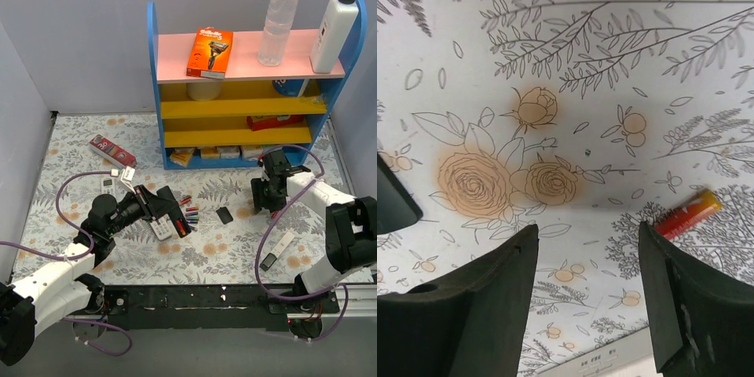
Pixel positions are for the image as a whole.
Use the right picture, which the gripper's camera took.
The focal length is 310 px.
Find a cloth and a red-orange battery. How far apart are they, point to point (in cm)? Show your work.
Cloth: pixel (587, 231), depth ≈ 17.4 cm
Red-orange battery: pixel (689, 214), depth ≈ 15.8 cm
Offset across the image ≈ 5.4 cm
Depth offset = 17.4 - 15.8 = 1.6 cm
Distance = √(offset across the image² + depth offset²) = √(5.4² + 1.6²) = 5.6 cm
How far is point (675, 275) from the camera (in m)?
0.088
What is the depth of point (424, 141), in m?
0.151
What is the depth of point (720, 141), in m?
0.141
